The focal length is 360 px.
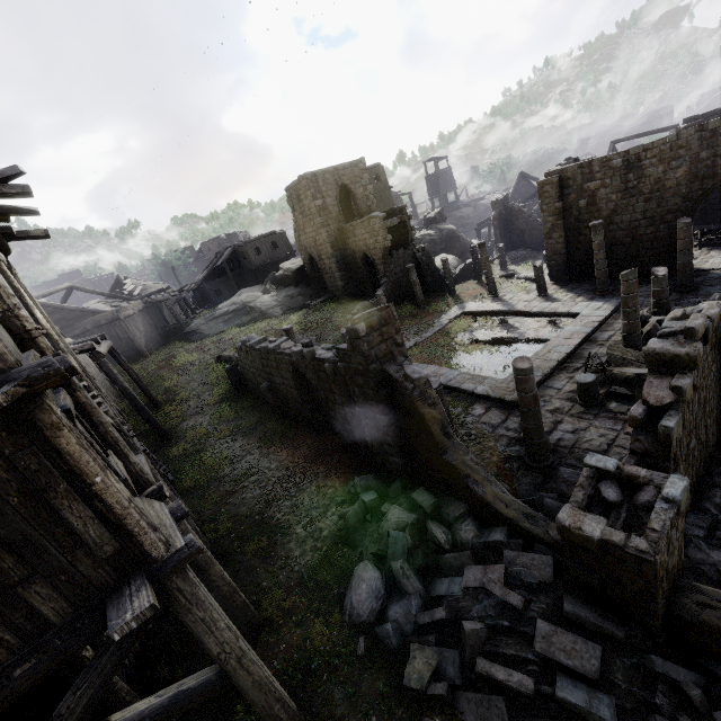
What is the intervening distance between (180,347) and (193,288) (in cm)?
1704

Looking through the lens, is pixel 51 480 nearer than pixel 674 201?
Yes

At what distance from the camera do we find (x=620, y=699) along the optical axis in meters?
5.32

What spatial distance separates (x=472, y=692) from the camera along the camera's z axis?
5906 mm

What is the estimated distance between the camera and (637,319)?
42.8 ft

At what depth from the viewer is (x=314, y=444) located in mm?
14609

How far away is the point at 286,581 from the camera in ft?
29.4

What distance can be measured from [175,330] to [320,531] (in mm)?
30054

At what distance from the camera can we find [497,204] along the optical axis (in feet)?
114

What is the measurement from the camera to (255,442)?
16.0m

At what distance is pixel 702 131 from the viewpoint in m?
16.4

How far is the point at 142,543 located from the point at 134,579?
0.41 m

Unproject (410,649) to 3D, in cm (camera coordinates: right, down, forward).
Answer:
(92, 531, 663)

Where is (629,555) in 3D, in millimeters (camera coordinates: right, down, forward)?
(3936, 2863, 5281)

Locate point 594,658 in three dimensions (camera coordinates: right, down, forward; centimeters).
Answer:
(360, 458, 555)

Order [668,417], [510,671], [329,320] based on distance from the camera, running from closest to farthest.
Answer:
[510,671]
[668,417]
[329,320]

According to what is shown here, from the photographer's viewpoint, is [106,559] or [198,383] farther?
[198,383]

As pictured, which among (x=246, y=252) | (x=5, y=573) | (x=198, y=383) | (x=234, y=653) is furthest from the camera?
(x=246, y=252)

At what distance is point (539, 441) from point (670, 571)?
4.47 metres

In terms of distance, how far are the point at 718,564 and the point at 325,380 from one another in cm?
992

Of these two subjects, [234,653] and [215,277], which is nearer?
[234,653]

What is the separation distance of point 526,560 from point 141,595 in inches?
256

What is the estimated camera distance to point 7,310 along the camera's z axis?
520 centimetres
